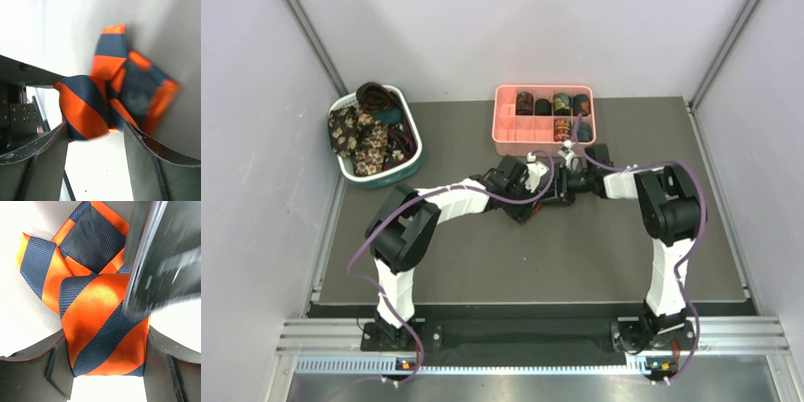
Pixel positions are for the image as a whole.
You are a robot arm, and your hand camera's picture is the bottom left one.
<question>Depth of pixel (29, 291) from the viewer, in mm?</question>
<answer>151 mm.</answer>
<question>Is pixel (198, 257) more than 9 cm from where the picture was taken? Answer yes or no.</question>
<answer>No.</answer>
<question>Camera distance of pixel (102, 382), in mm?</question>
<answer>176 mm.</answer>
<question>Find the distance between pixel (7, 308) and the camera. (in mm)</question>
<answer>154 mm.</answer>
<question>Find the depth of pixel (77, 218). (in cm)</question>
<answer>13.2 cm.</answer>
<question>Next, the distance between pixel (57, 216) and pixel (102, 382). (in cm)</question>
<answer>16.6 cm.</answer>
